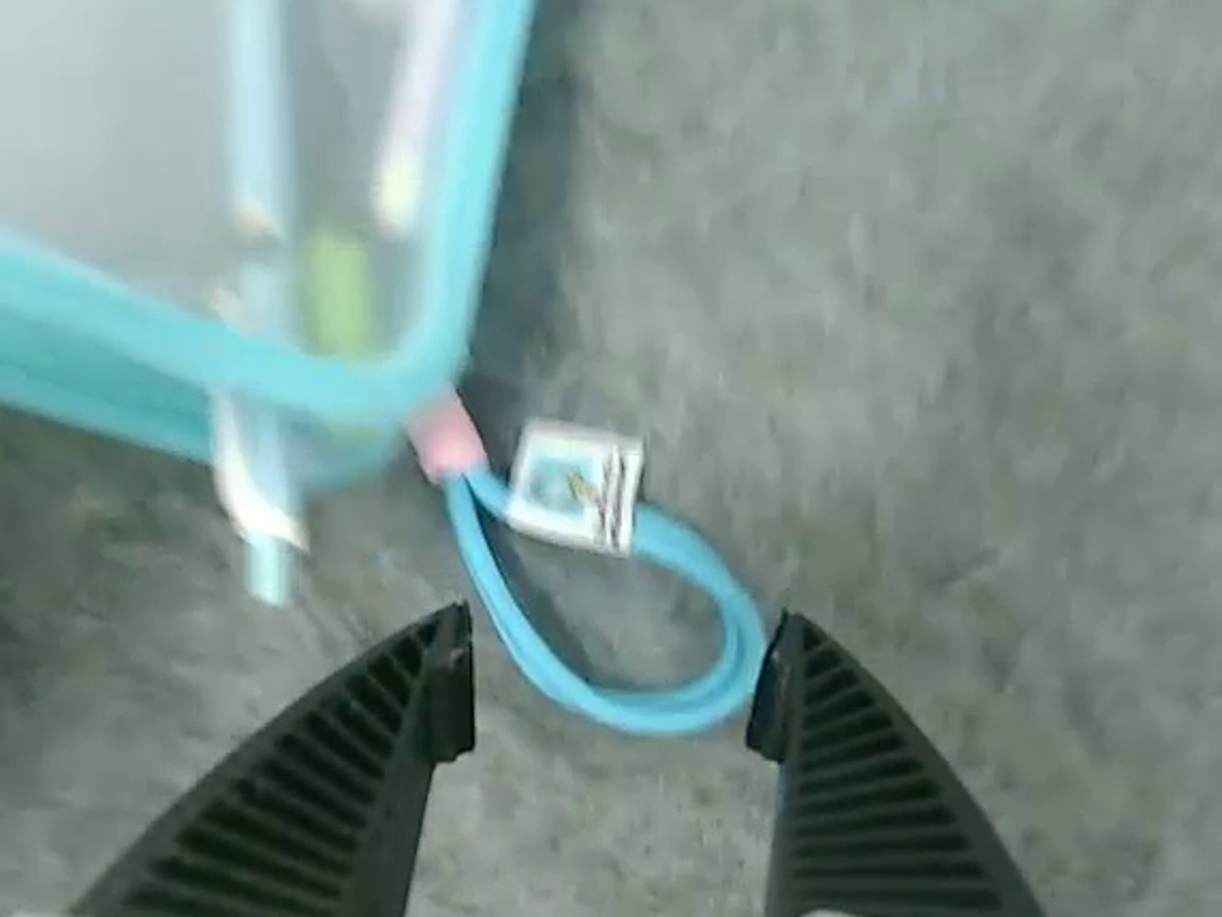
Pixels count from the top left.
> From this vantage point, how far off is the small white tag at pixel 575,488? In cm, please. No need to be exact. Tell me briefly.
Measured from the camera, the small white tag at pixel 575,488 is 23 centimetres away.
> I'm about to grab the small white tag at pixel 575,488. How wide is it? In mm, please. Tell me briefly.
The small white tag at pixel 575,488 is approximately 31 millimetres in width.
